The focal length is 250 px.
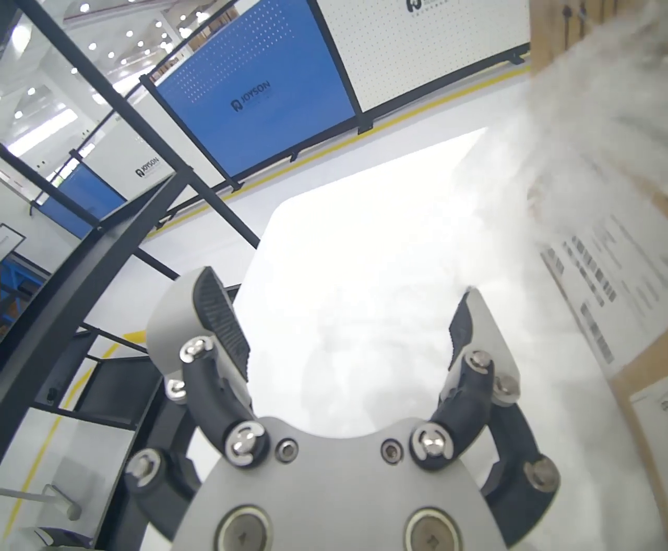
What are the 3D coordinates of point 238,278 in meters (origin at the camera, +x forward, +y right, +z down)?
(1.559, -0.638, 0.017)

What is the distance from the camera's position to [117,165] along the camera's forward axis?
2.476m

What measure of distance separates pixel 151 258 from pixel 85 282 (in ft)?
1.544

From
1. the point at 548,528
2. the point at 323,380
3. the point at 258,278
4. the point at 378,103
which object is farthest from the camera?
the point at 378,103

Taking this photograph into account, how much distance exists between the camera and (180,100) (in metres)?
2.067

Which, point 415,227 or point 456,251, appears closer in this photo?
point 456,251

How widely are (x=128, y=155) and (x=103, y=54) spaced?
1.165 m

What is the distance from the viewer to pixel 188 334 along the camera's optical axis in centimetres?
8.4

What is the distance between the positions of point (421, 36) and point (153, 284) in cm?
278.5

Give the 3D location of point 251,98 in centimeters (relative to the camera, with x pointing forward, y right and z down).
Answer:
(203.1, -74.6, -148.7)

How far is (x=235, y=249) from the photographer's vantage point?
5.950 ft

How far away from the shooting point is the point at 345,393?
180 millimetres

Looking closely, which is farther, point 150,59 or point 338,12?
point 150,59

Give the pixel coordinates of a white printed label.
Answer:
(599, 271)

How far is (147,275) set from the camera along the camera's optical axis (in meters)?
2.276

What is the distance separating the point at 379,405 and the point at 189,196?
334.0 centimetres

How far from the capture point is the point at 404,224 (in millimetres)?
258

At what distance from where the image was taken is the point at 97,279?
0.303m
